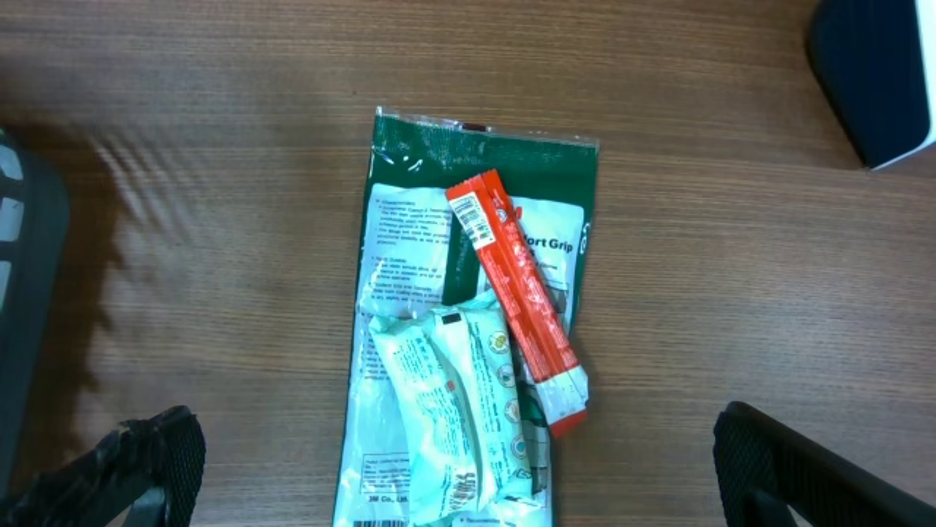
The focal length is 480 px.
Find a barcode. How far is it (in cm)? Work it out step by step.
Location: (465, 205)
Edge pixels: (461, 197), (485, 245)
Size in pixels = √((485 - 461)² + (245 - 197)²) = 54 px
Physical size ≈ 3.1 cm
Distance from the camera = focal length · physical size / size in pixels = 480 · 3.1 / 54 = 27.6 cm
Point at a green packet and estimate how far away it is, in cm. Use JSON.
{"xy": [420, 273], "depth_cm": 28.2}
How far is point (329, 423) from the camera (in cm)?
28.9
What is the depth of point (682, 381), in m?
0.305
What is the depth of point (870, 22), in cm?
27.1
